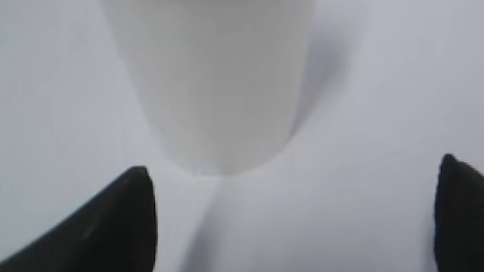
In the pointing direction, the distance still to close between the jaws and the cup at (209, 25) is 3 cm.
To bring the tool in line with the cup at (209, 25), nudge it left.
